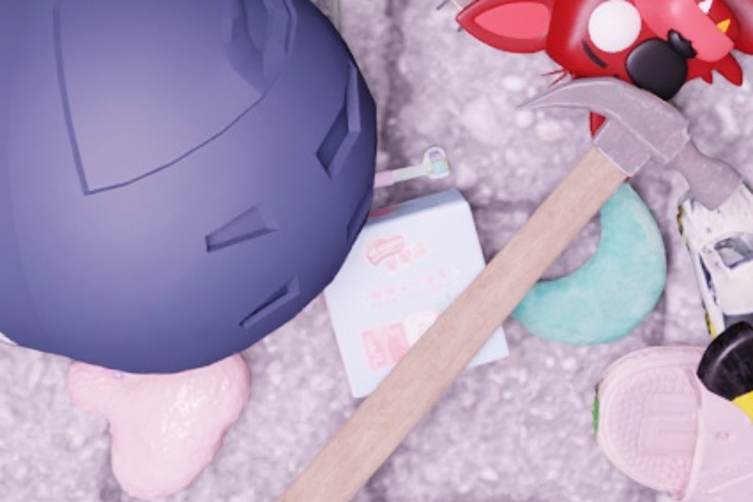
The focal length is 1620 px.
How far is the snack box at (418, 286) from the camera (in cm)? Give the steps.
Opposite edges: (425, 194), (474, 367)
Physical span ≈ 10.4 cm
Apparent span = √((474 − 425)² + (367 − 194)²) = 180 px
Distance from the camera = focal length × physical span / apparent span = 1620 × 10.4 / 180 = 93.6 cm
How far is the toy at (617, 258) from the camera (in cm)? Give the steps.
Opposite edges: (643, 199), (528, 331)
Physical span ≈ 10.4 cm
Apparent span = √((643 − 528)² + (331 − 199)²) = 175 px
Distance from the camera = focal length × physical span / apparent span = 1620 × 10.4 / 175 = 96.3 cm
